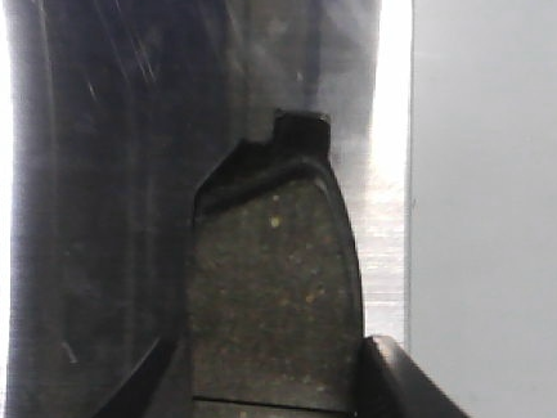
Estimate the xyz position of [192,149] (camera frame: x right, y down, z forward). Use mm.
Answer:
(-29, -20, 212)

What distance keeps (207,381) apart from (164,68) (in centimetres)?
12.8

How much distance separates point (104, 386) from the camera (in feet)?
0.587

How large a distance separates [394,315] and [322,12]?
0.102 metres

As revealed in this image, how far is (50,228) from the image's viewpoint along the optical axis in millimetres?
216

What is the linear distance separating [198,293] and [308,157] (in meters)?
0.032

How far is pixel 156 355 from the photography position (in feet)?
0.345

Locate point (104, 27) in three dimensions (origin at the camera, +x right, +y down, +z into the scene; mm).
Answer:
(-58, -61, 214)

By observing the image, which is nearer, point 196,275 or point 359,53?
point 196,275

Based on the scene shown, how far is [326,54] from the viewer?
0.208 meters

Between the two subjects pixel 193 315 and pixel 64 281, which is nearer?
pixel 193 315

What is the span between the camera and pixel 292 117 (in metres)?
0.206

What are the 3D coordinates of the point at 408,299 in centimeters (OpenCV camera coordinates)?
(4.4, 3.0, 21.3)

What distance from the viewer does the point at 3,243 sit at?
0.216 meters

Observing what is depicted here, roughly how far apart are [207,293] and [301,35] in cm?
12.1

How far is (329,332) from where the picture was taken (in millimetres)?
112

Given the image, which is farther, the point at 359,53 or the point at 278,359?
the point at 359,53

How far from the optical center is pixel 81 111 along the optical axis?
8.48 inches

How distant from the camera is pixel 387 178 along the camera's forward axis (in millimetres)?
211

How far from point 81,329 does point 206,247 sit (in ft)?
0.396

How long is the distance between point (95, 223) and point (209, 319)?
11.5 centimetres
